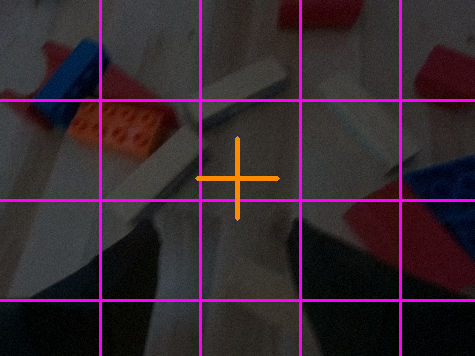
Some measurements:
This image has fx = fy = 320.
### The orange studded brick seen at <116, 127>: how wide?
3.3 centimeters

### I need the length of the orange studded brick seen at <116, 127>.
6.8 centimeters

